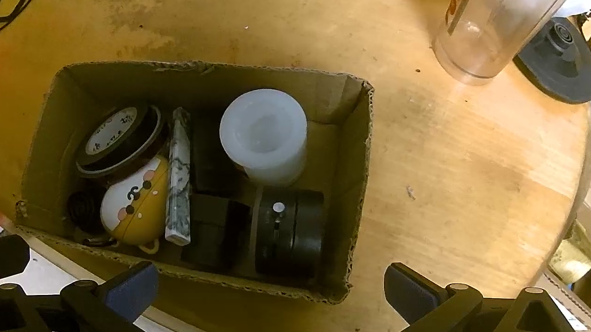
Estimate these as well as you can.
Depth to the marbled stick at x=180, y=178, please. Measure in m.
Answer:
Maybe 0.232 m.
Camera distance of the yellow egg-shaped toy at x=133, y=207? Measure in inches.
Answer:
About 8.8 in.
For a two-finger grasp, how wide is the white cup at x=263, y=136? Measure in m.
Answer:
0.054 m
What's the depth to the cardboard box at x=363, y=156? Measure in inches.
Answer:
Looks like 7.6 in.
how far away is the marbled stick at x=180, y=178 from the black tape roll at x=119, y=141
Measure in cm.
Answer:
They're about 5.1 cm apart.
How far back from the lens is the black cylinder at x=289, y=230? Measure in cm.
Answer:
Depth: 19.5 cm.
